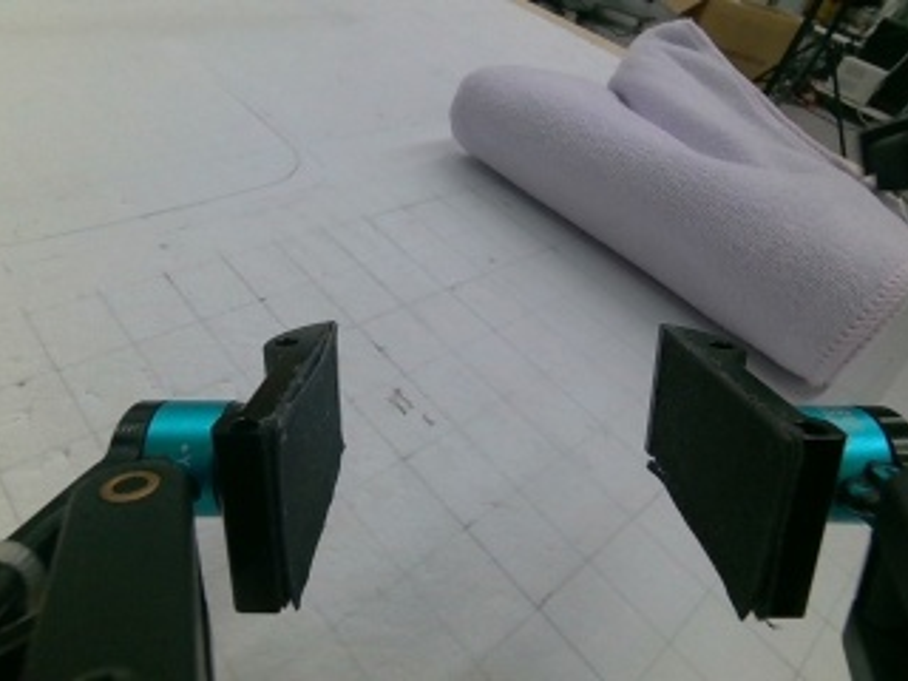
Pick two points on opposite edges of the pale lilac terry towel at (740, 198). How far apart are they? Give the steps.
Physical span ≈ 15.4 cm
Endpoints: (562, 74), (897, 309)
Span in the image = sqrt((897 - 562)^2 + (309 - 74)^2) = 409 px
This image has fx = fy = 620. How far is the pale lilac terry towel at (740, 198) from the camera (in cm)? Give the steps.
Distance from the camera = focal length * physical span / span in the image = 620 * 15.4 / 409 = 23.3 cm
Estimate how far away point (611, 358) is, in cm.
20.9
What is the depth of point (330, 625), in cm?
12.6
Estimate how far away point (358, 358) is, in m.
0.183
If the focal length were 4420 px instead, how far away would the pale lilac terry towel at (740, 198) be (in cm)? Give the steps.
Distance from the camera = focal length * physical span / span in the image = 4420 * 15.4 / 409 = 166.4 cm
